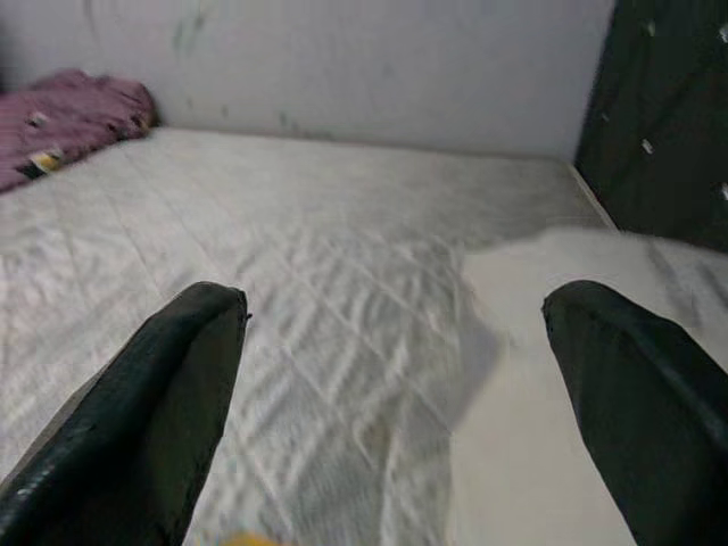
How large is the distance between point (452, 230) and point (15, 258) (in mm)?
719

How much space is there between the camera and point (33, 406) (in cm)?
46.5

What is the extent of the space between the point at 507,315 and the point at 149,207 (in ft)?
2.434

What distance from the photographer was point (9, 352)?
536mm

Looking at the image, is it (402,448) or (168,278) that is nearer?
(402,448)

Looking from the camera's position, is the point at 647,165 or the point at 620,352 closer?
the point at 620,352

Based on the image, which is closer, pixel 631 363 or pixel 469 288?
pixel 631 363

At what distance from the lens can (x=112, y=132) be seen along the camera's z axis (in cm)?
123.0

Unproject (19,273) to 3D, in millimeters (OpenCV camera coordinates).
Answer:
(-515, 9, 684)

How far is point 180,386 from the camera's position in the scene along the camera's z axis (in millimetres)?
67

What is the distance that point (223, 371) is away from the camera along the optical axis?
0.291ft

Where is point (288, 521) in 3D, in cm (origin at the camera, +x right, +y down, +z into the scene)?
(-6.3, 20.7, 37.4)

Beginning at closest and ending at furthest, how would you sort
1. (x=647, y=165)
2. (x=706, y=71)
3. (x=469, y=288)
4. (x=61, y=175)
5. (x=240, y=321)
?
(x=240, y=321) < (x=469, y=288) < (x=706, y=71) < (x=647, y=165) < (x=61, y=175)

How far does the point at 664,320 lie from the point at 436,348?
49.6 centimetres

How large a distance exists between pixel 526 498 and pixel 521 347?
12.9 cm

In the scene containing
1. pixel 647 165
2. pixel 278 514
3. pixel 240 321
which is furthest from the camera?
pixel 647 165

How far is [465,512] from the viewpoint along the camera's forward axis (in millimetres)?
291

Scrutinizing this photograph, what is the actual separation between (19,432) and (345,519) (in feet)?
1.056

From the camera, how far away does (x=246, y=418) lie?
0.461 meters

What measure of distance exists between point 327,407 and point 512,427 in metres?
0.216

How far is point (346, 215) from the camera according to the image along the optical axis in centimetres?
87.6

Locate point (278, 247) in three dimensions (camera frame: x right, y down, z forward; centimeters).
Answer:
(-14.4, -3.4, 76.5)

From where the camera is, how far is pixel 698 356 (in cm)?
6.8
